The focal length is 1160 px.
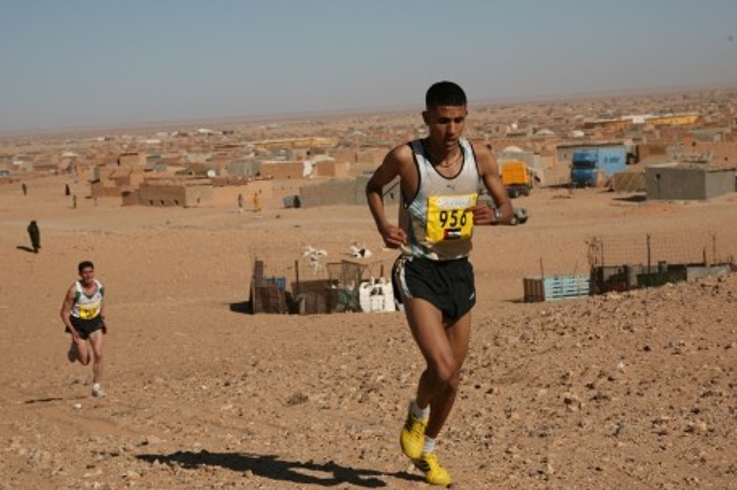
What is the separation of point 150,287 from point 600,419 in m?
23.1

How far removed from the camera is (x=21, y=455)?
754cm

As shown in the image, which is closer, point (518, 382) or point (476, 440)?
point (476, 440)

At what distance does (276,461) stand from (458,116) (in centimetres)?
246

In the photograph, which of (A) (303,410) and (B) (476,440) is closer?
(B) (476,440)

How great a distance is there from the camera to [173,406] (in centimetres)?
965

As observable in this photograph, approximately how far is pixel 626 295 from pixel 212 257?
2163cm

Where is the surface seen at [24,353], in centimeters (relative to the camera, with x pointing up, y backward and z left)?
(-180, -1938, 567)

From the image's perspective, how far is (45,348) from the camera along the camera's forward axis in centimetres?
1989

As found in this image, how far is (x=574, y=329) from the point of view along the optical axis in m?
11.0

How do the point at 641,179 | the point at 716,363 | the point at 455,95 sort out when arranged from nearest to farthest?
the point at 455,95
the point at 716,363
the point at 641,179

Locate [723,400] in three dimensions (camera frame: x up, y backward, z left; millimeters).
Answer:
(-1011, -7470, -2304)

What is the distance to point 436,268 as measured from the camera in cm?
579

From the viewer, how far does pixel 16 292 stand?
2843 cm

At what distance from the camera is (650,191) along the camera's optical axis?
153 ft

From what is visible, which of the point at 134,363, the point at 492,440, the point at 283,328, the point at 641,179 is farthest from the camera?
the point at 641,179

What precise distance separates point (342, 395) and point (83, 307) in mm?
3672

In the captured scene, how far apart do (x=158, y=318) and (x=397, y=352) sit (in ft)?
41.4

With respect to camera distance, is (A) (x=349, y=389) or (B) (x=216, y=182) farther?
(B) (x=216, y=182)

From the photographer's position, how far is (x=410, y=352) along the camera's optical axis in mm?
11437

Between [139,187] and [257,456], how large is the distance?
49.7 metres

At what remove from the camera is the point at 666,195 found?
151 ft

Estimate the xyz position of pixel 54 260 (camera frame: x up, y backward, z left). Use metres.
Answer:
(-0.42, -32.21, 8.63)
